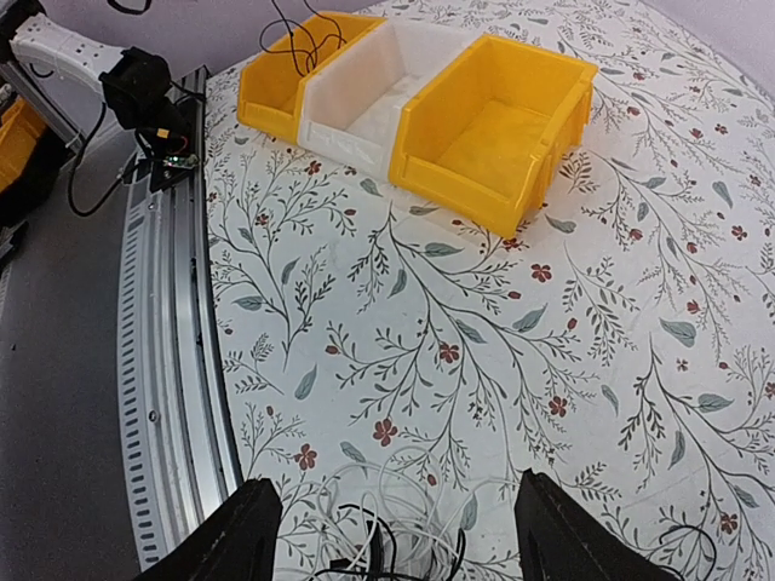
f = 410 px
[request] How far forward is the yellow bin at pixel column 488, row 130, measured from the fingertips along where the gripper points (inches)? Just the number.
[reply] 14
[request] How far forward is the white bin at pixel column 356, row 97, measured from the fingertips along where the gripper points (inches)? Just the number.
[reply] 16
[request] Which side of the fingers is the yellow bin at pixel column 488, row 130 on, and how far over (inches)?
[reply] 4 to the right
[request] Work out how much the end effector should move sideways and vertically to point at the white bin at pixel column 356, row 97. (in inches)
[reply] 1 to the left; 4 up
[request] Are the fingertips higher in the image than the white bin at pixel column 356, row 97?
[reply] no
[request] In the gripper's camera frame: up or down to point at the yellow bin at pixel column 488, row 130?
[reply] up
